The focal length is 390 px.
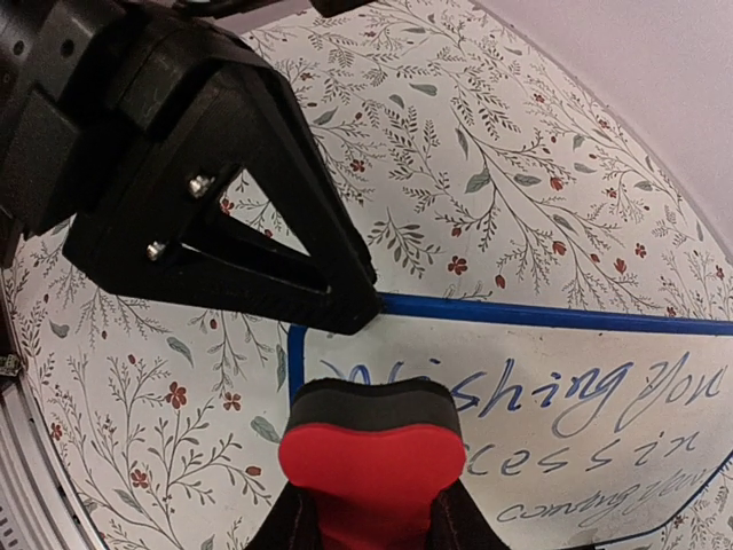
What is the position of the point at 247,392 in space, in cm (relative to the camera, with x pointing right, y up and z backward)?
(-8.9, -8.9, -27.2)

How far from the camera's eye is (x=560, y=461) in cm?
16.2

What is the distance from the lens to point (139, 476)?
9.38 inches

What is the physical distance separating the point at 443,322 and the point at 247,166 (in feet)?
0.25

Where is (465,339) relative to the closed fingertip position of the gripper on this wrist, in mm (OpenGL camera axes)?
(31, 30, -34)

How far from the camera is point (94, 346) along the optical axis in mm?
271

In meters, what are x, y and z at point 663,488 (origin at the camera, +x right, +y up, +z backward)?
(0.206, -0.151, -0.189)

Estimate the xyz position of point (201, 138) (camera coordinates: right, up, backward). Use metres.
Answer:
(-0.037, 0.029, -0.077)

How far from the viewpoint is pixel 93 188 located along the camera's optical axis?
0.08m

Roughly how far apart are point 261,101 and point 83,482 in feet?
1.09

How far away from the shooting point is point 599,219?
0.35 meters

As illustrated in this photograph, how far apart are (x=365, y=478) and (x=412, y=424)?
16 mm

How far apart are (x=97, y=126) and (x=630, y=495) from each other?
312 mm

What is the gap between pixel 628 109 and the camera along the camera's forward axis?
415 millimetres

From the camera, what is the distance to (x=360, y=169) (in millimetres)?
347

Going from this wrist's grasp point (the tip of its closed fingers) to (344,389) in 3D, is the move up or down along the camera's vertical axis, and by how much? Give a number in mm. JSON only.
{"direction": "up", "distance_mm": 27}

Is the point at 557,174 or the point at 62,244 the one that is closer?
the point at 62,244

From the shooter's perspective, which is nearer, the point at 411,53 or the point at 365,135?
the point at 365,135

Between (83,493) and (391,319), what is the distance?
31.0 cm

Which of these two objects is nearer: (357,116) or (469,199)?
(469,199)

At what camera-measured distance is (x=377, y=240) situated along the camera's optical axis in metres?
0.32

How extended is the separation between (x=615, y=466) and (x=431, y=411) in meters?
0.18

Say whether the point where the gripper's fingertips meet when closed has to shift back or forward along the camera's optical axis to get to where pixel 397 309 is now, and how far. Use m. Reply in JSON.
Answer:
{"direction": "forward", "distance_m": 0.030}

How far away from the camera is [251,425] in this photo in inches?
10.34

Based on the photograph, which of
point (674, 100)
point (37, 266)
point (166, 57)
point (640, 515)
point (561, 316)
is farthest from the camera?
point (674, 100)

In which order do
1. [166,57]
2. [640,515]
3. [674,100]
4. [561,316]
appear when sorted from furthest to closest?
[674,100], [640,515], [561,316], [166,57]

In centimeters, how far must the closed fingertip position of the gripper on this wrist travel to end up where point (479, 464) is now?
9.0
